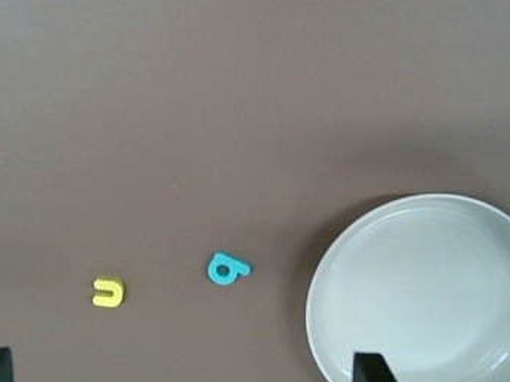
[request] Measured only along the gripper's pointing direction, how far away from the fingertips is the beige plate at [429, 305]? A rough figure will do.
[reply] 30 centimeters
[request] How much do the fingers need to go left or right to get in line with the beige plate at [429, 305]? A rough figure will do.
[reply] 18 centimeters to the right
